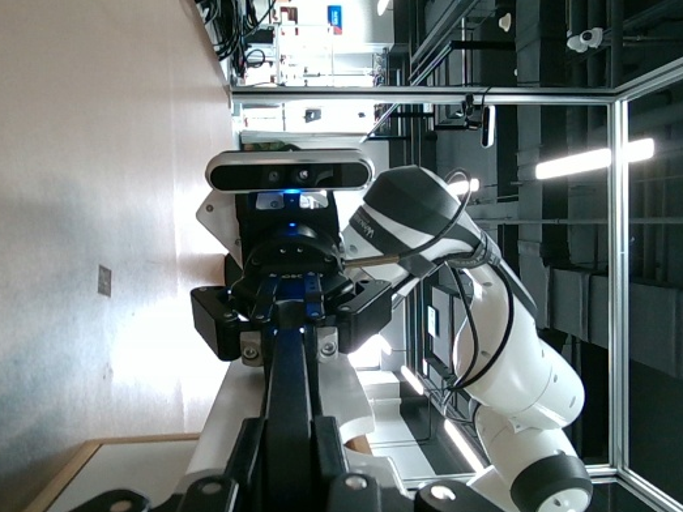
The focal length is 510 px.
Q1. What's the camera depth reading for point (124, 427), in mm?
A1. The estimated depth of point (124, 427) from the camera is 451 mm.

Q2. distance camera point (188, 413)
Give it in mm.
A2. Point (188, 413) sits 729 mm from the camera.

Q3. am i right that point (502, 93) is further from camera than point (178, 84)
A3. yes

